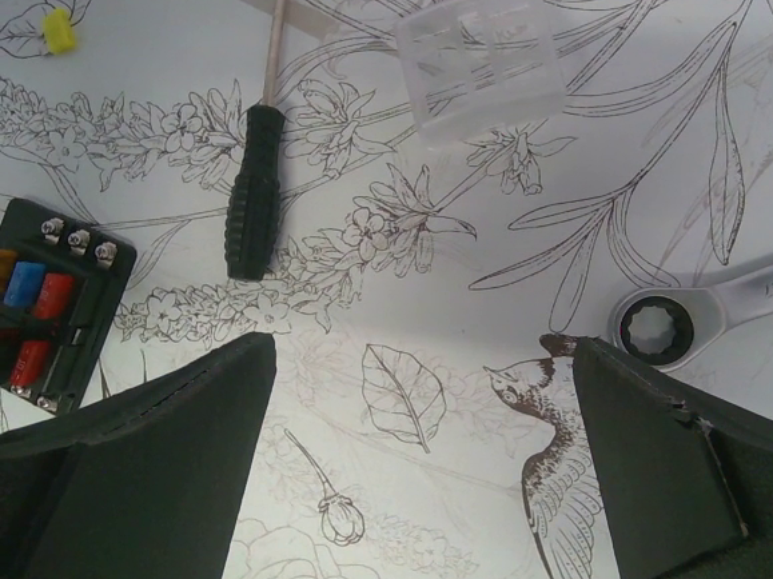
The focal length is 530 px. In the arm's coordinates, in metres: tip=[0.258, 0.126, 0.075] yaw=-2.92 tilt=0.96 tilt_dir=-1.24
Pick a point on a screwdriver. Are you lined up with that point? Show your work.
Screwdriver: at (254, 202)
Going straight down, the gripper lands at: (444, 340)
Gap right in the picture ~ -0.076 m
Gap up in the picture ~ 0.057 m
Picture right, in the arm's axes = (cos(yaw), sin(yaw)) = (cos(-2.92), sin(-2.92)) = (-0.976, -0.220)
Picture up, in the arm's axes = (-sin(yaw), cos(yaw)) = (0.220, -0.976)
Move = gap right * picture right + gap up * picture up = -0.076 * (-0.976, -0.220) + 0.057 * (0.220, -0.976) = (0.087, -0.039) m
New position = tip + move = (0.258, 0.126) + (0.087, -0.039) = (0.345, 0.087) m
Length of the move = sqrt(0.087**2 + (-0.039)**2) = 0.095 m
Lined up (within 0.02 m)? 0.095 >= 0.02, so no
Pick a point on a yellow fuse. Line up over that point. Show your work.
Yellow fuse: at (58, 28)
Going straight down, the gripper lands at: (444, 340)
Gap right in the picture ~ -0.185 m
Gap up in the picture ~ 0.148 m
Picture right, in the arm's axes = (cos(yaw), sin(yaw)) = (cos(-2.92), sin(-2.92)) = (-0.976, -0.220)
Picture up, in the arm's axes = (-sin(yaw), cos(yaw)) = (0.220, -0.976)
Move = gap right * picture right + gap up * picture up = -0.185 * (-0.976, -0.220) + 0.148 * (0.220, -0.976) = (0.213, -0.104) m
New position = tip + move = (0.258, 0.126) + (0.213, -0.104) = (0.471, 0.022) m
Length of the move = sqrt(0.213**2 + (-0.104)**2) = 0.237 m
Lined up before moving (within 0.02 m)? 0.237 >= 0.02, so no
